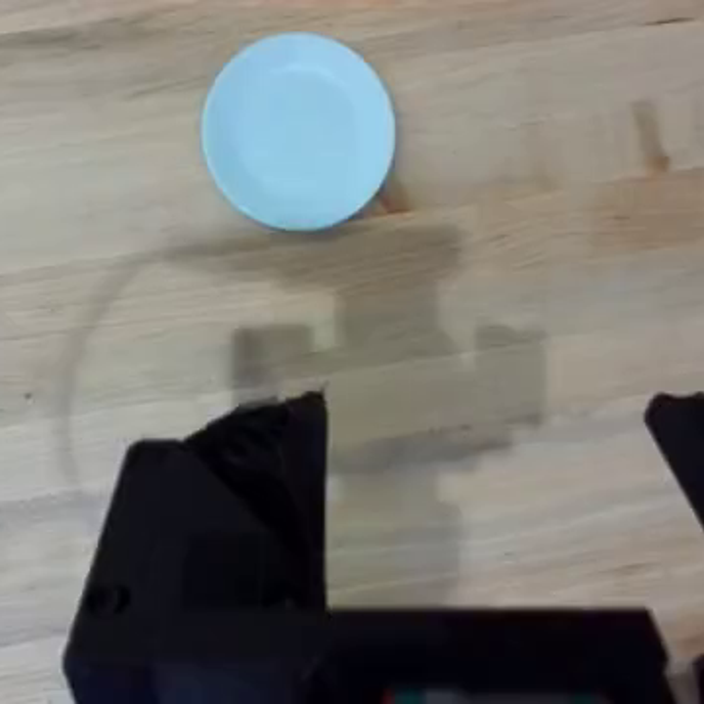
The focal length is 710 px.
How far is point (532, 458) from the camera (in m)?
0.457
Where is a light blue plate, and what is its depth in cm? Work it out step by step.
Location: (300, 130)
Endpoints: (202, 132), (394, 132)
Apparent span = 394 - 202 = 192 px
Real span ≈ 11.4 cm
Depth = focal length * real span / apparent span = 710 * 11.4 / 192 = 42.2 cm
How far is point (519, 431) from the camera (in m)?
0.455
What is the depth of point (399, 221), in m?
0.440
